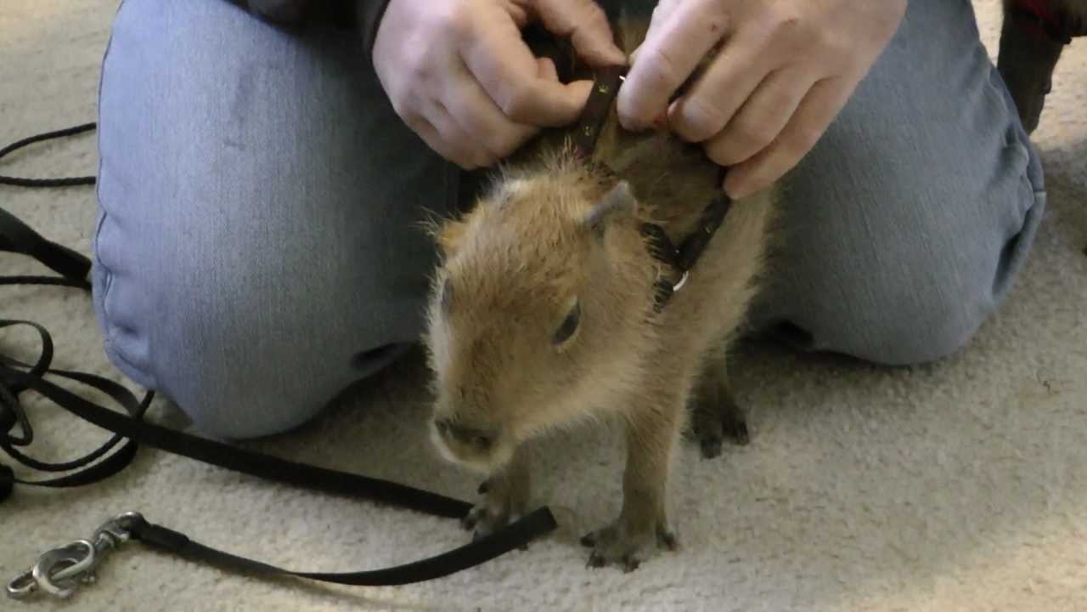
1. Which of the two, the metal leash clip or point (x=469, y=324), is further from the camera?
the metal leash clip
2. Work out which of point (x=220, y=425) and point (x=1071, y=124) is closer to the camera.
Looks like point (x=220, y=425).
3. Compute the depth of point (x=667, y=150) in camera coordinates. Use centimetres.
Somewhere near 73.2 centimeters.
